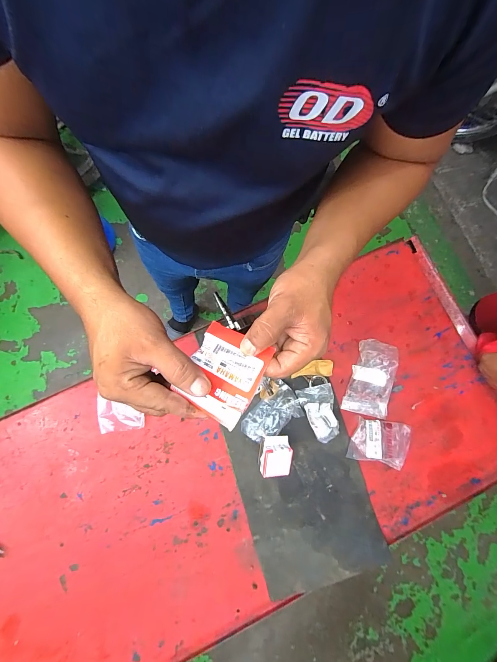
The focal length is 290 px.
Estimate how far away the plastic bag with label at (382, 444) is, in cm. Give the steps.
Endpoints: (352, 435), (409, 449)
Actual size ≈ 12.8 cm
Apparent size = √((409 - 352)² + (449 - 435)²) = 59 px
Depth = focal length · actual size / apparent size = 290 · 12.8 / 59 = 62.9 cm
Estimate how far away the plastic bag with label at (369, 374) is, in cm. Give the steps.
Endpoints: (380, 341), (362, 415)
Actual size ≈ 17.2 cm
Apparent size = √((380 - 362)² + (415 - 341)²) = 76 px
Depth = focal length · actual size / apparent size = 290 · 17.2 / 76 = 65.6 cm
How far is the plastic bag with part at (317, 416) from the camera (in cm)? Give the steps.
Endpoints: (309, 385), (330, 441)
Actual size ≈ 13.2 cm
Apparent size = √((330 - 309)² + (441 - 385)²) = 60 px
Depth = focal length · actual size / apparent size = 290 · 13.2 / 60 = 63.8 cm
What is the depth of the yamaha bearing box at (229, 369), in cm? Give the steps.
Endpoints: (272, 347), (221, 425)
Actual size ≈ 8.9 cm
Apparent size = √((272 - 221)² + (425 - 347)²) = 93 px
Depth = focal length · actual size / apparent size = 290 · 8.9 / 93 = 27.8 cm
